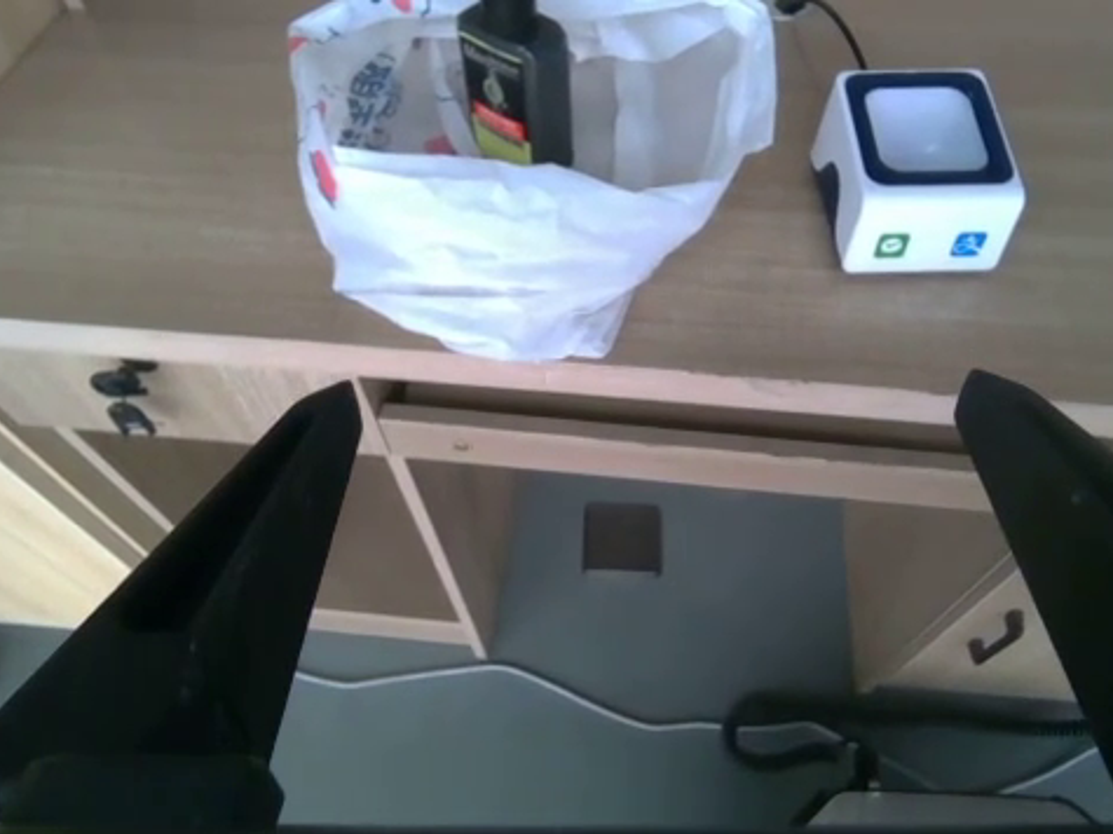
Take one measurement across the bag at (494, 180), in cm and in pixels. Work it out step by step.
Real size ≈ 21.8 cm
Endpoints: (303, 180), (729, 180)
Apparent size = 729 - 303 = 426 px
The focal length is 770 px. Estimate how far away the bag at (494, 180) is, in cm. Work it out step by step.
Distance from the camera = focal length · real size / apparent size = 770 · 21.8 / 426 = 39.4 cm
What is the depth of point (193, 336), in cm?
43.0
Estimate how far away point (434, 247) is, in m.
0.373
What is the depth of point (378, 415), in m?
0.518
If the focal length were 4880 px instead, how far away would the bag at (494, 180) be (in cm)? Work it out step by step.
Distance from the camera = focal length · real size / apparent size = 4880 · 21.8 / 426 = 249.7 cm
